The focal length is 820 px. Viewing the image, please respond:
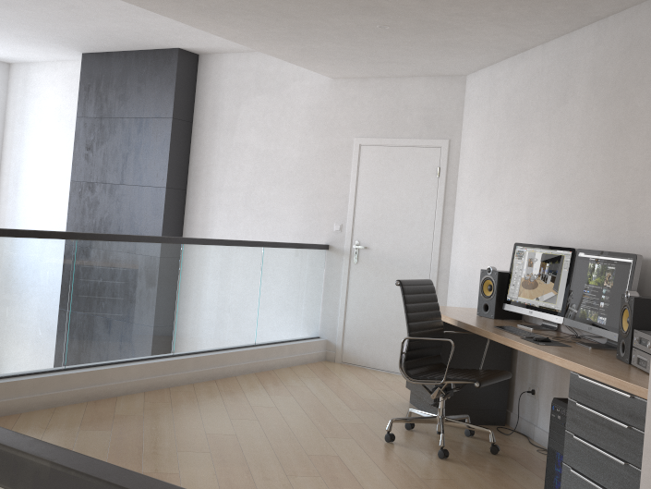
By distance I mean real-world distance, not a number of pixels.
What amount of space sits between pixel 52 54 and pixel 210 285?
4647mm

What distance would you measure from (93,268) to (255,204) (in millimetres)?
3052

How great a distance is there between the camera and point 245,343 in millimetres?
6926

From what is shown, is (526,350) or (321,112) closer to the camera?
(526,350)

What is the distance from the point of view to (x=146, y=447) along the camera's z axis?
448cm

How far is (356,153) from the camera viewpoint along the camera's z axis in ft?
25.3

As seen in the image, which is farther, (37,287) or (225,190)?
(225,190)

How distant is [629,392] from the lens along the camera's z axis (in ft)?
11.3

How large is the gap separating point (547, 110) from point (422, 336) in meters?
1.82

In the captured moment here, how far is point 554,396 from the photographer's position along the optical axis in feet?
17.2

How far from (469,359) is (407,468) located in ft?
4.40

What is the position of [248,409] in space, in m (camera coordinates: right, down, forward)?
(-0.52, 1.11, 5.59)

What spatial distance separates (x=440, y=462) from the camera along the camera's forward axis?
185 inches

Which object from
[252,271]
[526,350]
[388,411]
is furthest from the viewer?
[252,271]

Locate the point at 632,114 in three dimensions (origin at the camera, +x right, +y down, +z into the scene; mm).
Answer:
(1736, -736, 4597)

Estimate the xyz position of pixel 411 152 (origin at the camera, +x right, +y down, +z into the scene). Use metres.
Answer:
(0.78, -0.84, 7.40)

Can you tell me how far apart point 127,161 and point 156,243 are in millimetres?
3234

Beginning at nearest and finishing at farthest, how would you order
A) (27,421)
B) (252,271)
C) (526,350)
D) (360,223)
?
1. (526,350)
2. (27,421)
3. (252,271)
4. (360,223)

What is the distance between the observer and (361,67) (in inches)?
282

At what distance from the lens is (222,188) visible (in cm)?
859

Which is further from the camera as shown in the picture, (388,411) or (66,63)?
(66,63)

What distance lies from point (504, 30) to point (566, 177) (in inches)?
42.5

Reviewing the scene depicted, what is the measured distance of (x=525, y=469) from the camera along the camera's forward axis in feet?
15.5
